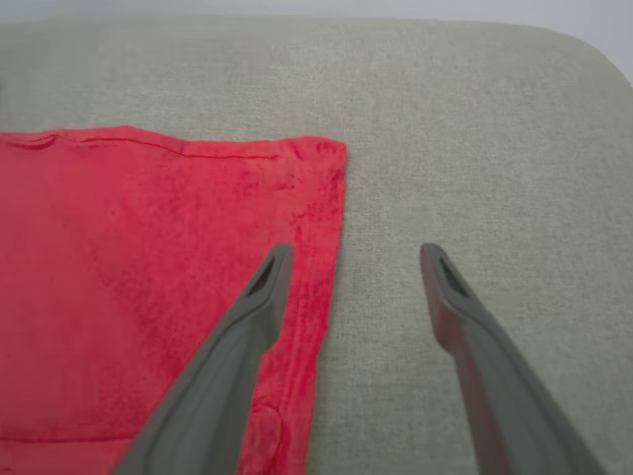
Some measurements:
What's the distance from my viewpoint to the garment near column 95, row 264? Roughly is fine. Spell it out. Nineteen centimetres.
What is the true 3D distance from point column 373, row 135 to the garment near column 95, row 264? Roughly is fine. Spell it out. Nineteen centimetres.
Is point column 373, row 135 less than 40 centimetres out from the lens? Yes.
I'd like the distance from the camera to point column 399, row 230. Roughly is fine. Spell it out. Nineteen centimetres.
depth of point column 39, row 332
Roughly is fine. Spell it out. Seventeen centimetres.
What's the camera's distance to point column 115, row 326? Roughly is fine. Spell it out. Seventeen centimetres.
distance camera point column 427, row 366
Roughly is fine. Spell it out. Fifteen centimetres.
